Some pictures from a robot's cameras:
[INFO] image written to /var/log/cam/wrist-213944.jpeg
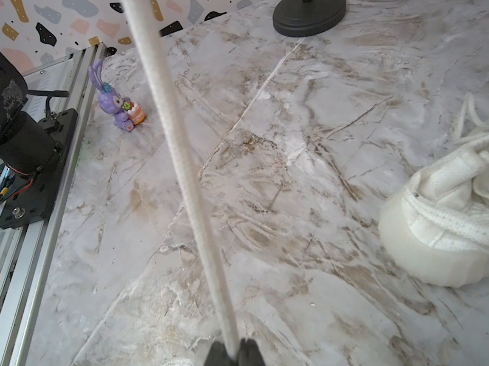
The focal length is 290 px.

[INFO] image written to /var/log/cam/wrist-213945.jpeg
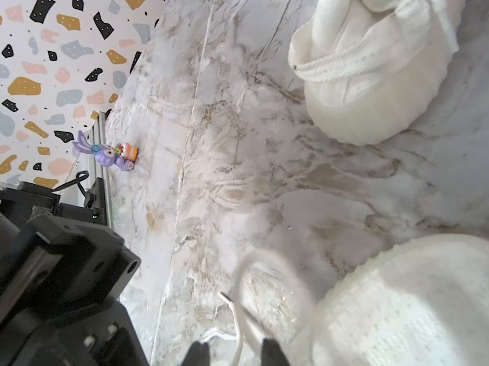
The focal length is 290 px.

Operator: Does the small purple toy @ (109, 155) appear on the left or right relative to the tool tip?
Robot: left
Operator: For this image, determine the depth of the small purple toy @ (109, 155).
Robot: ~442 millimeters
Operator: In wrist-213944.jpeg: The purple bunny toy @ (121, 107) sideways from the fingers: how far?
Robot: left: 162 millimeters
